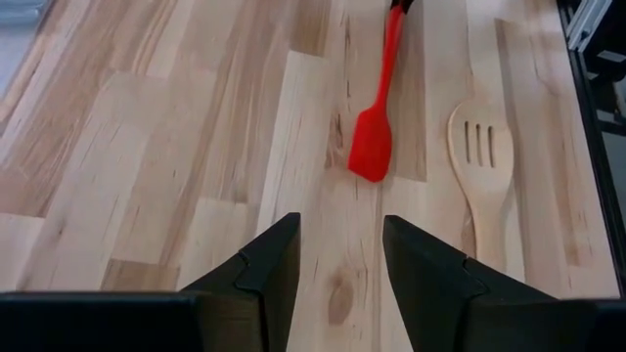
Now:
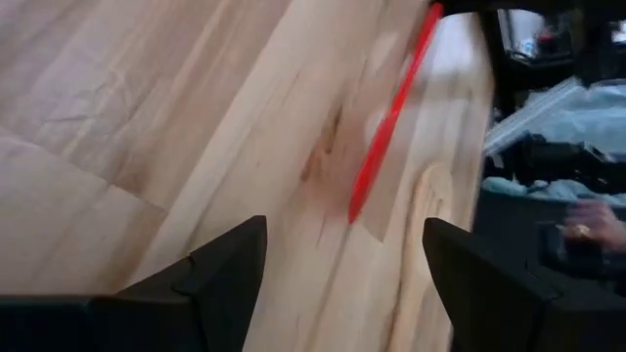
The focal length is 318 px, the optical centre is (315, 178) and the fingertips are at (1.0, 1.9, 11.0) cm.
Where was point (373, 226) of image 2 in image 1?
[409, 173]
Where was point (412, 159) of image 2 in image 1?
[431, 114]
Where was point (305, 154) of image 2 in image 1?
[323, 155]
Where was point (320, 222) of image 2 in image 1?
[353, 187]
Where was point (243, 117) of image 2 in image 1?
[278, 154]
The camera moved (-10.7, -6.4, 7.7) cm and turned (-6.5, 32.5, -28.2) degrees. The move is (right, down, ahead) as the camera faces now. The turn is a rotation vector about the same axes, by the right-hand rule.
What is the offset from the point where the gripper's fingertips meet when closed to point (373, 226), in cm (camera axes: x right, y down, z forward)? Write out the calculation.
Same point in image 1: (409, 173)
Lens distortion: small
Without the rotation = (409, 173) rotated by (6.5, -32.5, 28.2) degrees = (231, 138)
Parallax in x = 231 - 373 = -142 px
Pixels from centre = 231 - 315 = -84 px
Depth = (focal length * move right - pixels from centre * move ahead) / parallax = (318 * (-10.7) - (-84) * 7.7) / (-142) = (-3402.6 - (-646.8)) / (-142) = -2755.8 / (-142) = 19.4 cm
Right of the camera = (x - centre x) * depth / focal length = (373 - 315) * 19.4 / 318 = 3.5 cm
Down from the camera = (y - centre y) * depth / focal length = (226 - 178) * 19.4 / 318 = 2.9 cm
Offset = (right, down, depth) - fingertips = (3.5, 2.9, 19.4) - (1.0, 1.9, 11.0) = (2.5, 1.0, 8.4) cm
Between the fingers? no
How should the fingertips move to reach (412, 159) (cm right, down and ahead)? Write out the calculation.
Same point in image 1: (431, 114)
Lens distortion: small
Without the rotation = (431, 114) rotated by (6.5, -32.5, 28.2) degrees = (277, 98)
Parallax in x = 277 - 412 = -135 px
Pixels from centre = 277 - 315 = -38 px
Depth = (focal length * move right - pixels from centre * move ahead) / parallax = (318 * (-10.7) - (-38) * 7.7) / (-135) = (-3402.6 - (-292.6)) / (-135) = -3110 / (-135) = 23.0 cm
Right of the camera = (x - centre x) * depth / focal length = (412 - 315) * 23.0 / 318 = 7.0 cm
Down from the camera = (y - centre y) * depth / focal length = (159 - 178) * 23.0 / 318 = -1.4 cm
Offset = (right, down, depth) - fingertips = (7.0, -1.4, 23.0) - (1.0, 1.9, 11.0) = (6.0, -3.3, 12.0) cm
Between the fingers? no
